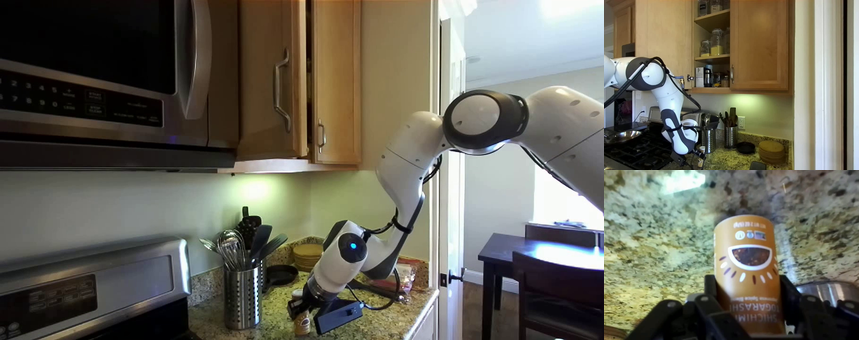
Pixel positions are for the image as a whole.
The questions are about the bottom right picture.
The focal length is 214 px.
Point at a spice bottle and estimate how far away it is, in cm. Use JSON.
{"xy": [748, 261], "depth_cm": 14.4}
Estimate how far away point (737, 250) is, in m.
0.149
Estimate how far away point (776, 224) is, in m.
0.184
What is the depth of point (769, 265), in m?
0.147
